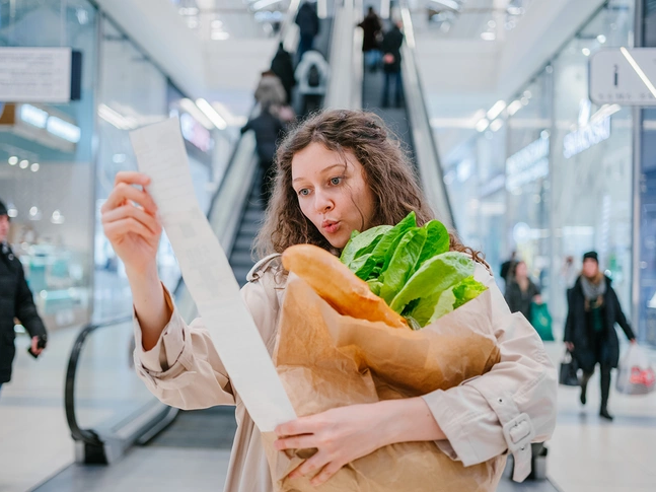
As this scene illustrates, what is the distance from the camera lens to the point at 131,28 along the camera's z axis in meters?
11.6

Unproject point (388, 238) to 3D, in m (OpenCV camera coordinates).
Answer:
(0.10, -0.01, 1.02)

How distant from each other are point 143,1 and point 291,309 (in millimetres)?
11838

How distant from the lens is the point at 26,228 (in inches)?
364

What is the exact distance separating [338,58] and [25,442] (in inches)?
308

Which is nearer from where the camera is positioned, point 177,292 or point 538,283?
point 177,292

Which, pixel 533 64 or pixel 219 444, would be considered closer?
pixel 219 444

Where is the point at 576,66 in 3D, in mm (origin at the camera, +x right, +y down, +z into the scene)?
(4510, -3261, 11253)

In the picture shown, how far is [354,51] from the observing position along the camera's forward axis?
38.0ft

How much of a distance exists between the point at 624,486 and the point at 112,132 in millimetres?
9787

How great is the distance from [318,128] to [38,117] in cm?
921

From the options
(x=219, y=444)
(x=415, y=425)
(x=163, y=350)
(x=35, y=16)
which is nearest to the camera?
(x=415, y=425)

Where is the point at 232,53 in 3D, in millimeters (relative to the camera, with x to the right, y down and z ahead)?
(-2454, -4958, 15696)

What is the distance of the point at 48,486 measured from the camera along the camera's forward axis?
4002 millimetres

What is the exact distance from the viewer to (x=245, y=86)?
15.7m

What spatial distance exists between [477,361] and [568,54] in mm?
12258

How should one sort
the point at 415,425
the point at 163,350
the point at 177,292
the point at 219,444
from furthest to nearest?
the point at 177,292, the point at 219,444, the point at 163,350, the point at 415,425

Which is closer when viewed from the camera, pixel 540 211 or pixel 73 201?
pixel 73 201

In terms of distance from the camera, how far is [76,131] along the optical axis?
10.2 m

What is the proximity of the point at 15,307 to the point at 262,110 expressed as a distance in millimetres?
4120

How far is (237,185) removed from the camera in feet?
25.9

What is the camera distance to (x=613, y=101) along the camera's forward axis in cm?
390

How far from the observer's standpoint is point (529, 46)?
12.5m
